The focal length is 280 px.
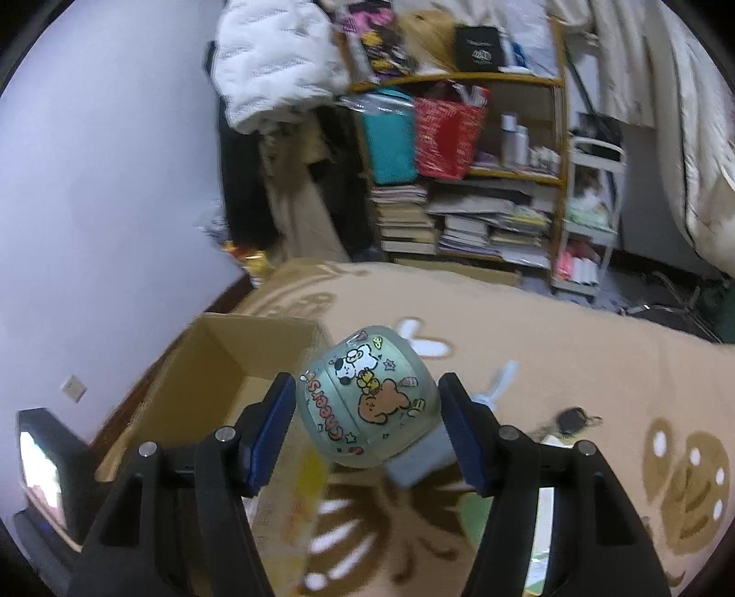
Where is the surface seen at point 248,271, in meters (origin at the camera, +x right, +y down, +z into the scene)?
(-0.493, -0.140, 1.099)

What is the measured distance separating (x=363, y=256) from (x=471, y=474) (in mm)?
1159

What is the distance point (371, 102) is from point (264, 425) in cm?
92.1

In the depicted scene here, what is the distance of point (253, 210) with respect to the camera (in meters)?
0.900

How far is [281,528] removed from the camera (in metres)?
0.133

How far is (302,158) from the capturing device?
882mm

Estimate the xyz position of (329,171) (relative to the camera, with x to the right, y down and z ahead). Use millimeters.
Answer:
(-147, -510, 999)

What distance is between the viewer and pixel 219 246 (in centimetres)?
109.2

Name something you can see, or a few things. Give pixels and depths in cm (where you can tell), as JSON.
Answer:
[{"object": "box", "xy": [230, 349], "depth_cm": 27.9}, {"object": "pale green rounded case", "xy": [368, 404], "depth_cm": 10.3}, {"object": "lit screen", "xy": [42, 464]}]

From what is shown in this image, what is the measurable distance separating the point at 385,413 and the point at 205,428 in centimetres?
24.3

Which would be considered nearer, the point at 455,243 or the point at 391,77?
the point at 391,77

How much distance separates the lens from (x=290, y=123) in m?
0.779

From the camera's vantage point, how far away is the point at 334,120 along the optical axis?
3.030 feet

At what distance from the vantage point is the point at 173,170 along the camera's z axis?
0.800 m

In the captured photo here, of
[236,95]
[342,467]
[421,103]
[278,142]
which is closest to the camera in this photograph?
[342,467]

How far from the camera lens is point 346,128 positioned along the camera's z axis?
95.7cm

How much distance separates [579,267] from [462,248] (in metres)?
0.460

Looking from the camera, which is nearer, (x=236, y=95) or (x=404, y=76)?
(x=236, y=95)
